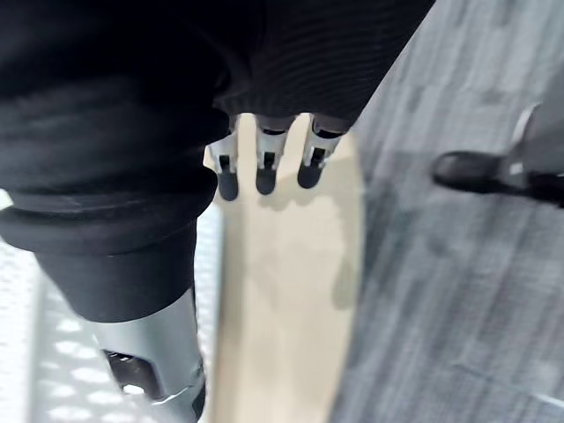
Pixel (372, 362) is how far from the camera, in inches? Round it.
23
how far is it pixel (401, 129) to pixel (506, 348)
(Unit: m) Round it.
0.45
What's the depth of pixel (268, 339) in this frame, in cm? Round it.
20
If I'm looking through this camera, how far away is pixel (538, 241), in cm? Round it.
46
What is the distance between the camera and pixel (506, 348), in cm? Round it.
48
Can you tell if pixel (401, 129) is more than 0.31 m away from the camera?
yes
